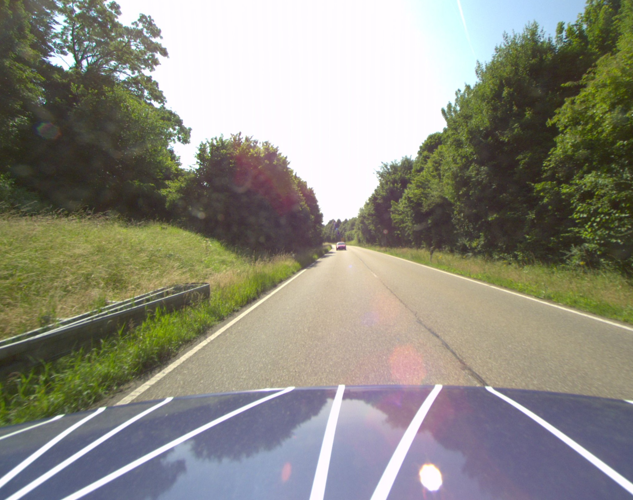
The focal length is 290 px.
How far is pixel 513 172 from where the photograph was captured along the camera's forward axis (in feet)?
40.1

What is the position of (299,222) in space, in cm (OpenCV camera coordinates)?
(-203, -371, 3855)

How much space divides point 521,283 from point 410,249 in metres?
17.8

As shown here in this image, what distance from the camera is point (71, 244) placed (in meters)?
8.34

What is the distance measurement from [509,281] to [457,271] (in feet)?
14.5

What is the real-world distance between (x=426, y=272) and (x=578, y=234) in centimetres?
604

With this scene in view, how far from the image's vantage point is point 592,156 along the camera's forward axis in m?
7.29

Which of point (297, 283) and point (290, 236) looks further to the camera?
point (290, 236)

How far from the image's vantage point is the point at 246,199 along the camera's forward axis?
76.6 ft

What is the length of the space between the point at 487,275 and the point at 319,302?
6.45m

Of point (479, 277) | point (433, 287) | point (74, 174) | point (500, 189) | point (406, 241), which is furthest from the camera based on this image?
point (406, 241)

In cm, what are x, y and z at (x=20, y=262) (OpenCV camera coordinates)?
(-580, 23, 623)

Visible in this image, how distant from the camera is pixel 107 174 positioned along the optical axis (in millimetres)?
28489

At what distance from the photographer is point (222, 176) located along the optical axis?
2313 cm

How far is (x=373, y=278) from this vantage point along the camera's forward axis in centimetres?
1194

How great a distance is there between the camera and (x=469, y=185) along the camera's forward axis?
46.2ft

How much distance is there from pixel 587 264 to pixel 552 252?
70.7 inches

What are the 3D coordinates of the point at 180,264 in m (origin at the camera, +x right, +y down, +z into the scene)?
(-5.00, 0.51, 11.23)

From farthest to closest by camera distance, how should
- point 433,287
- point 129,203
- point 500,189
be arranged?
point 129,203 > point 500,189 > point 433,287

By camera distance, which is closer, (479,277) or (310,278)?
(479,277)

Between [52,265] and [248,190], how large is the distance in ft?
53.5

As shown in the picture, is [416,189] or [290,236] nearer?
[416,189]

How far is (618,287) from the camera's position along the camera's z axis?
6.22m
